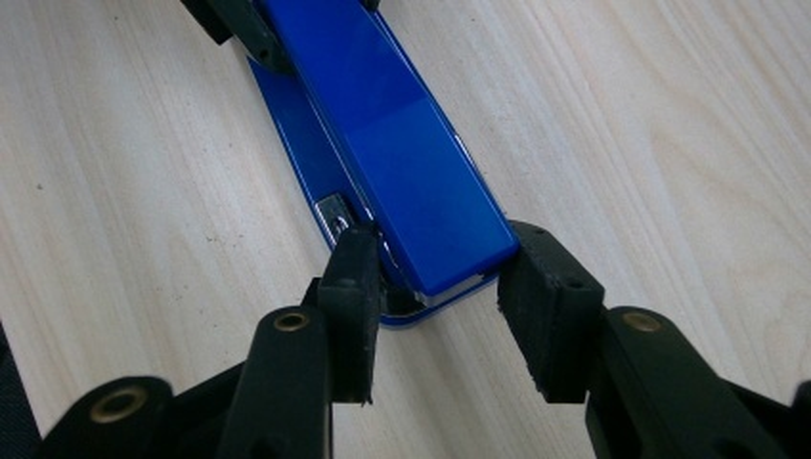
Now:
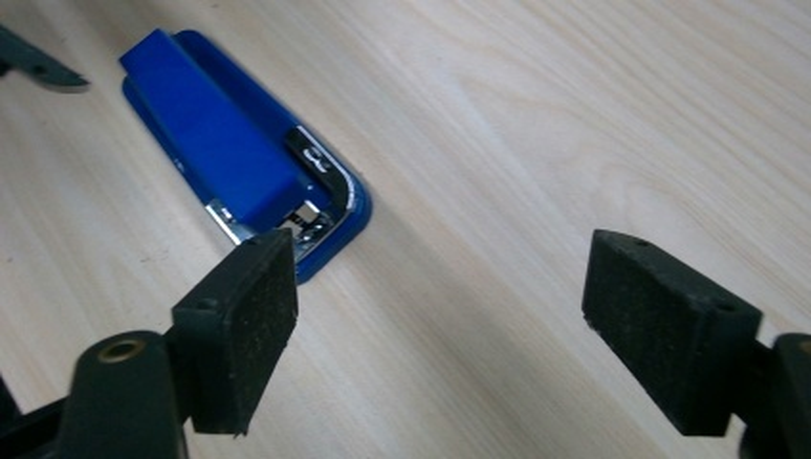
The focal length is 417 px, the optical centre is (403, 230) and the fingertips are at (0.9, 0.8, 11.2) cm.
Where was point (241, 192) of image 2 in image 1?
[432, 252]
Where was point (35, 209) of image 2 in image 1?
[83, 130]
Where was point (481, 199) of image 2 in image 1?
[637, 288]
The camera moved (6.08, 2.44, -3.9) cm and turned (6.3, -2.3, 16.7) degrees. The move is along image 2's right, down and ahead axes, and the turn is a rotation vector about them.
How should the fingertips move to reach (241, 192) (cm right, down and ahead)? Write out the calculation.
Match in image 1: (432, 252)
Lens distortion: small
With the camera's turn undone = (432, 252) rotated by (-6.3, 2.3, -16.7) degrees = (461, 286)
Shift in x = 461 - 241 = 220 px
Pixels from centre = 461 - 403 = 58 px
Depth = (focal length * move right - pixels from centre * move ahead) / shift = (417 * 6.08 - 58 * (-3.9)) / 220 = (2535.36 - (-226.2)) / 220 = 2761.56 / 220 = 12.6 cm
Right of the camera = (x - centre x) * depth / focal length = (241 - 403) * 12.6 / 417 = -4.9 cm
Down from the camera = (y - centre y) * depth / focal length = (192 - 230) * 12.6 / 417 = -1.1 cm
Offset = (right, down, depth) - fingertips = (-4.9, -1.1, 12.6) - (0.9, 0.8, 11.2) = (-5.8, -1.9, 1.4) cm
Would the fingertips close on that exact spot? no
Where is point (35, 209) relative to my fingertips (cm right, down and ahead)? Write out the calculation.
Match in image 1: (83, 130)
Lens distortion: small
With the camera's turn undone = (83, 130) rotated by (-6.3, 2.3, -16.7) degrees = (103, 268)
Shift in x = 103 - 35 = 68 px
Pixels from centre = 103 - 403 = -300 px
Depth = (focal length * move right - pixels from centre * move ahead) / shift = (417 * 6.08 - (-300) * (-3.9)) / 68 = (2535.36 - 1170) / 68 = 1365.36 / 68 = 20.1 cm
Right of the camera: about -18.0 cm
Down from the camera: about -1.0 cm
Offset = (right, down, depth) - fingertips = (-18.0, -1.0, 20.1) - (0.9, 0.8, 11.2) = (-18.9, -1.8, 8.9) cm
Would the fingertips close on that exact spot? no
